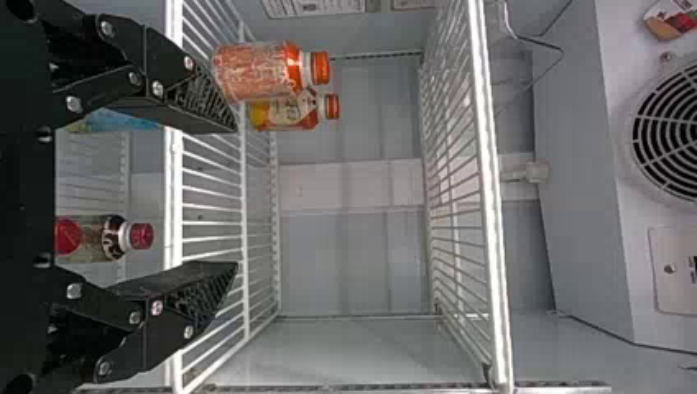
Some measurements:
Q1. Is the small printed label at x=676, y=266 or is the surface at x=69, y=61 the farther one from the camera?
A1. small printed label at x=676, y=266

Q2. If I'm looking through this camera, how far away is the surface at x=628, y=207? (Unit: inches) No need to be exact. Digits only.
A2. 17

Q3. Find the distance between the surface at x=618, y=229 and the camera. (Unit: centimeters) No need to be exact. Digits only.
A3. 43

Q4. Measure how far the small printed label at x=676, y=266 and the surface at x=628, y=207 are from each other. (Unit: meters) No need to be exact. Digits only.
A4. 0.08

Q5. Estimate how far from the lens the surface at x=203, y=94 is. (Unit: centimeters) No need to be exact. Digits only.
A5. 15

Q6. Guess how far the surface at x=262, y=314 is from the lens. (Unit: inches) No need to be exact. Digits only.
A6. 24

